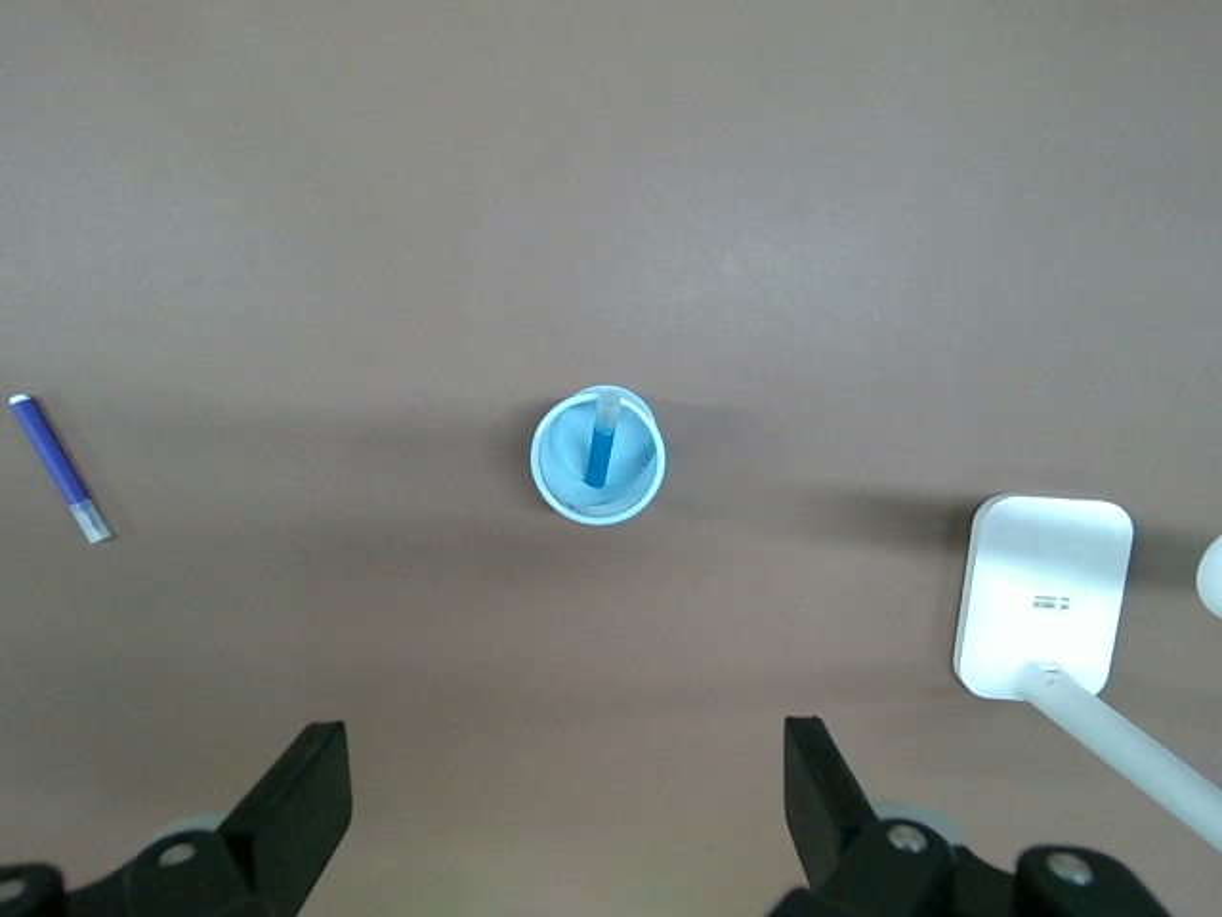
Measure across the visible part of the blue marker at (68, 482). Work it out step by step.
Actual span ~ 13.4 cm
Edges: (17, 393), (102, 540)
Apparent span = sqrt((102 - 17)**2 + (540 - 393)**2) = 170 px
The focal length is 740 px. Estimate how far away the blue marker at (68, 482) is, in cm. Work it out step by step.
Distance = focal length * actual span / apparent span = 740 * 13.4 / 170 = 58.3 cm
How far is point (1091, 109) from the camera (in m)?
0.53
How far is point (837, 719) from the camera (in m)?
0.62
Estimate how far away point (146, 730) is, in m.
0.65
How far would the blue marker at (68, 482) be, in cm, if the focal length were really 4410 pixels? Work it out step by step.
Distance = focal length * actual span / apparent span = 4410 * 13.4 / 170 = 347.6 cm
